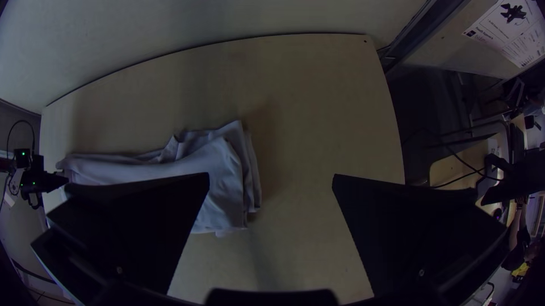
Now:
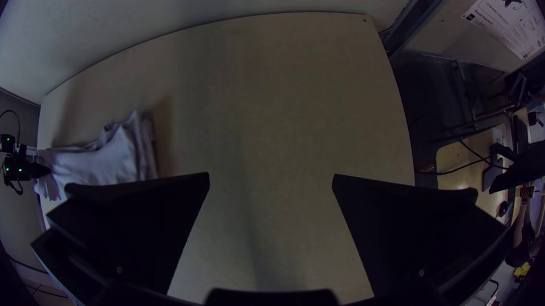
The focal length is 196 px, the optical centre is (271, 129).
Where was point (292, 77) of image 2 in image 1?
[293, 103]
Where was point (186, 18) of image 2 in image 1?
[188, 38]
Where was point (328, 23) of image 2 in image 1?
[329, 45]
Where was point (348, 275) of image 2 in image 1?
[341, 282]
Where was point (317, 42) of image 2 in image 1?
[318, 66]
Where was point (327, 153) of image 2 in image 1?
[324, 176]
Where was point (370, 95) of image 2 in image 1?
[367, 120]
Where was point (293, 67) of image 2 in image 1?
[294, 93]
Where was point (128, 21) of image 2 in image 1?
[128, 40]
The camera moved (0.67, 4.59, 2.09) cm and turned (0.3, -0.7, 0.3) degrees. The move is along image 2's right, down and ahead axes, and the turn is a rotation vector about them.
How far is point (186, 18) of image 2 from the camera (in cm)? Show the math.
Same point in image 1: (188, 38)
Lens distortion: too large to triangulate
Estimated depth ≈ 35.0 cm
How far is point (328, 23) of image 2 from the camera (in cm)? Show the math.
Same point in image 1: (329, 45)
Lens distortion: too large to triangulate
Estimated depth ≈ 35.7 cm
